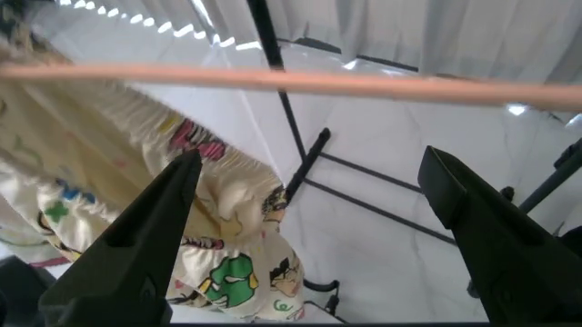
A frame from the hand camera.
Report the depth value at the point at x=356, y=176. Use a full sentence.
In camera coordinates, the point at x=356, y=176 has a depth of 120.6 cm.
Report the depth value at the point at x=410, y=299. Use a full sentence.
In camera coordinates, the point at x=410, y=299 has a depth of 93.6 cm.
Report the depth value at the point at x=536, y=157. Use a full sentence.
In camera coordinates, the point at x=536, y=157 has a depth of 108.4 cm.
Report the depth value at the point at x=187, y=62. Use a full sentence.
In camera coordinates, the point at x=187, y=62 has a depth of 185.9 cm.
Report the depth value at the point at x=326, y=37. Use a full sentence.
In camera coordinates, the point at x=326, y=37 has a depth of 159.6 cm.
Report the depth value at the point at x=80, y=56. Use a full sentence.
In camera coordinates, the point at x=80, y=56 has a depth of 220.3 cm.
